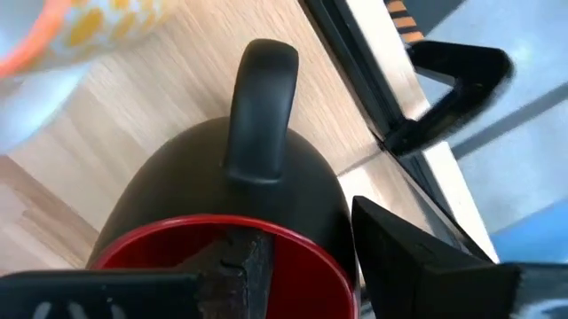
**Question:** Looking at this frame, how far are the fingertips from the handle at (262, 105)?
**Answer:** 1.8 in

